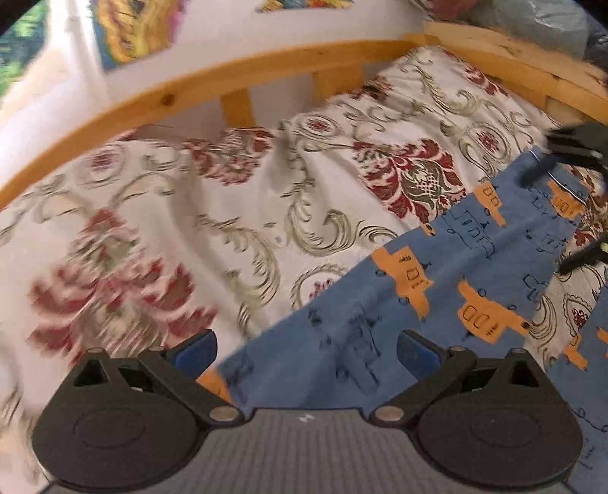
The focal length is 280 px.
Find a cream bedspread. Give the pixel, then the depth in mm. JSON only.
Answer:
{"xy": [236, 212], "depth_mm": 307}

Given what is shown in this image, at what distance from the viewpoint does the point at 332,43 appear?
0.43 metres

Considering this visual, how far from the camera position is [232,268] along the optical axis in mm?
267

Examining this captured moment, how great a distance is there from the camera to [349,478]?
4.2cm

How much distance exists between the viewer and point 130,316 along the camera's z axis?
194mm

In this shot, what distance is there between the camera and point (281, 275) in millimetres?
274

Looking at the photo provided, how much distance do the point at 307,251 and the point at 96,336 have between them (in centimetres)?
21.4

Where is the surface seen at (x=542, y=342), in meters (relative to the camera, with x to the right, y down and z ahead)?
(0.228, 0.076, 0.193)

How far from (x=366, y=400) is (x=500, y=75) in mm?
707

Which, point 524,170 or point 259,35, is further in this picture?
point 259,35

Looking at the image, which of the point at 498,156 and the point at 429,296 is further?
the point at 498,156

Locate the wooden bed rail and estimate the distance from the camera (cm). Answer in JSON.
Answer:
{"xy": [236, 81], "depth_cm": 38.4}

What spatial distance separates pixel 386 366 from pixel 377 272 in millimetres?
86

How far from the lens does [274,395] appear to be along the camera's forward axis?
0.587 feet

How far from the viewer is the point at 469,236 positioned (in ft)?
0.93

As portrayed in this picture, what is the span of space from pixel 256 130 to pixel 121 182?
22.2 centimetres

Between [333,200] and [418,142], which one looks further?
[418,142]

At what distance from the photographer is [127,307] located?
0.642 ft

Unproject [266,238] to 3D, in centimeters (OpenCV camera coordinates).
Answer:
(-4.2, -2.7, 29.5)

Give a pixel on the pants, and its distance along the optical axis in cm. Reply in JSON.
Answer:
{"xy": [436, 296], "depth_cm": 24.0}
